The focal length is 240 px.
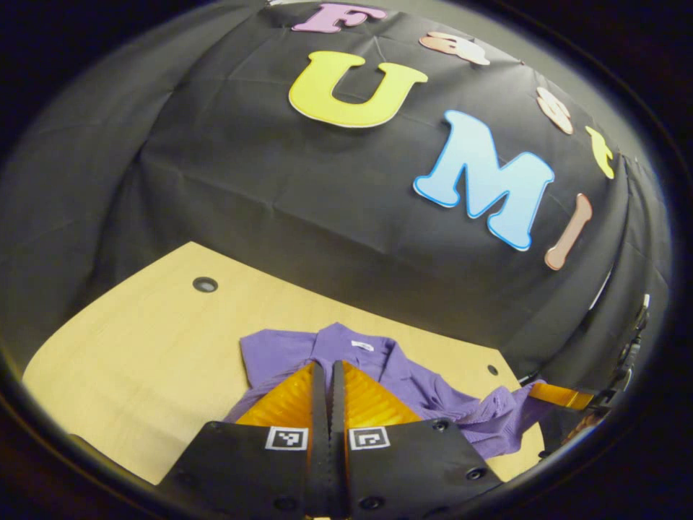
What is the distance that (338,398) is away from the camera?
0.090 meters

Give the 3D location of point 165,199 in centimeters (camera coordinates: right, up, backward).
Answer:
(-58.8, 23.2, -56.3)

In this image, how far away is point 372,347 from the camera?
48.4 centimetres

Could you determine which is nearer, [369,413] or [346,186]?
[369,413]

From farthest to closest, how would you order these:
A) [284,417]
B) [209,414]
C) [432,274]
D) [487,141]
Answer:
1. [432,274]
2. [487,141]
3. [209,414]
4. [284,417]

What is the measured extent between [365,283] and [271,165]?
0.404m

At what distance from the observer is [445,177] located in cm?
42.6

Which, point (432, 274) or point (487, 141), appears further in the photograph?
point (432, 274)

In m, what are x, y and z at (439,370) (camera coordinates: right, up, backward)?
(0.262, -0.339, -0.532)

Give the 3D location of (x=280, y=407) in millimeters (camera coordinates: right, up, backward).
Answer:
(-27, -73, -78)

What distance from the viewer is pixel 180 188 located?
1.800 ft

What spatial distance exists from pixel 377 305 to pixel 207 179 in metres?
0.621

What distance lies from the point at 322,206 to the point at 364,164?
14.5 cm

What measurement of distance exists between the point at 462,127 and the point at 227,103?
1.907 feet

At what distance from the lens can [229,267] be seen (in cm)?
52.5

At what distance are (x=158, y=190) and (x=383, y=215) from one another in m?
0.720

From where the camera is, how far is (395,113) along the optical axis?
38.6 cm

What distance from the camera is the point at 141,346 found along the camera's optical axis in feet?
0.768

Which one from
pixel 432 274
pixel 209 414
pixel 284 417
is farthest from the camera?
pixel 432 274

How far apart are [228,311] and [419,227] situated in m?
0.449

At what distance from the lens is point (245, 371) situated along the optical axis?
0.310 metres

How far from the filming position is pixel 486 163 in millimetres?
387

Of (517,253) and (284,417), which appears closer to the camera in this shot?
(284,417)
